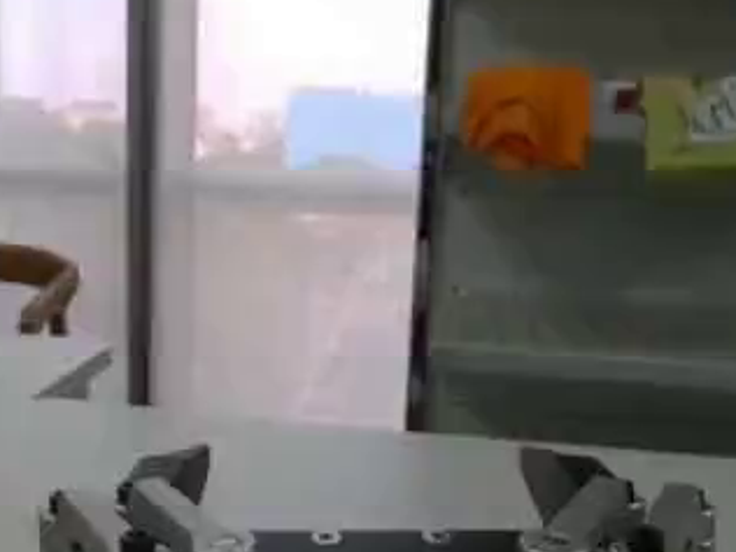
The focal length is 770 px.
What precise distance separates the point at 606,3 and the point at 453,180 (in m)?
0.446

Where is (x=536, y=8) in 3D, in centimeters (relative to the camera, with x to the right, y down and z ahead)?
(32.7, -52.3, 151.7)

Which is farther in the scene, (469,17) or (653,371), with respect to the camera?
(469,17)

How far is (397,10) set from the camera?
1719 mm

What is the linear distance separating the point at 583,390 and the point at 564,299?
0.186m

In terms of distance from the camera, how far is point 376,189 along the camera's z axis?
5.852 feet

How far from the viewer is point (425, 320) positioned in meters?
1.099

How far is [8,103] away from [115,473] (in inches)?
63.57

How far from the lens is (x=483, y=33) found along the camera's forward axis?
1533 millimetres

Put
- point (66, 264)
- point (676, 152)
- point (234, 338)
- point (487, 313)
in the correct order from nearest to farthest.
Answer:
point (676, 152)
point (487, 313)
point (66, 264)
point (234, 338)

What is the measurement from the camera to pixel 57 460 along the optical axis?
571 mm

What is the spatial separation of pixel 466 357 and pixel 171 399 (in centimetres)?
100.1

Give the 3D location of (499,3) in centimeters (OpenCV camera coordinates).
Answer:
(25.6, -53.5, 152.2)

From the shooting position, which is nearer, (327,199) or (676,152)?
(676,152)

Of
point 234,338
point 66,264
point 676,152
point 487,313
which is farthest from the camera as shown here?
point 234,338

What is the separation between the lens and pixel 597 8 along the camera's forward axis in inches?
59.35

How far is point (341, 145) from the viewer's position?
5.836ft

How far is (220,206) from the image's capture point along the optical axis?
184.0 centimetres

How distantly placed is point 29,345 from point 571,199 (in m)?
1.062

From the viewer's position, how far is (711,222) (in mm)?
1517

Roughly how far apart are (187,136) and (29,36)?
48.0 cm

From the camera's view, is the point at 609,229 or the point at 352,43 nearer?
the point at 609,229

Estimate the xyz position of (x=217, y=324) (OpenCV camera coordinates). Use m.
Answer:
(-0.374, 0.121, 1.884)
